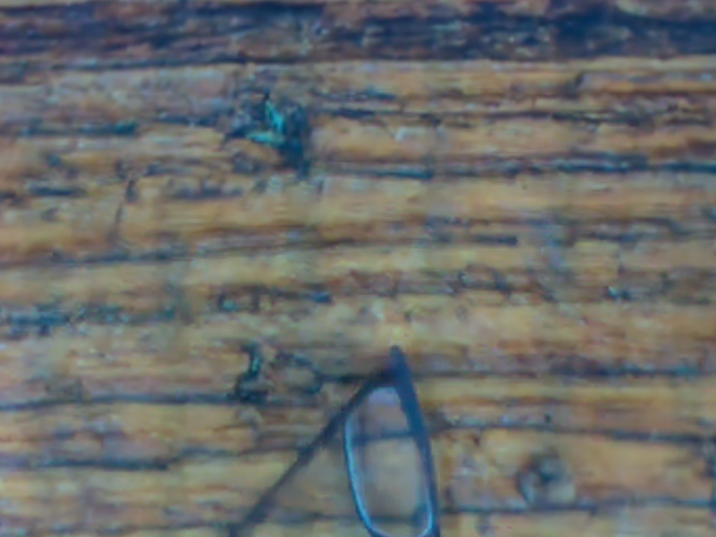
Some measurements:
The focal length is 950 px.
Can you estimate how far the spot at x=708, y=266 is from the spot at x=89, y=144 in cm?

19.0 centimetres

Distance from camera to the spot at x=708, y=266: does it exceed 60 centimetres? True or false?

false

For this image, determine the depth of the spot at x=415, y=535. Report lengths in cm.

30.0 centimetres

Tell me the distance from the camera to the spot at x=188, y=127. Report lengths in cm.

29.3 centimetres

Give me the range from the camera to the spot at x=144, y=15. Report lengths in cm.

29.1 centimetres

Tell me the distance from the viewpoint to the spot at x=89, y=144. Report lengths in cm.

29.7 centimetres

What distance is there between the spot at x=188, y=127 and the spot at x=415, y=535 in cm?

14.5 centimetres

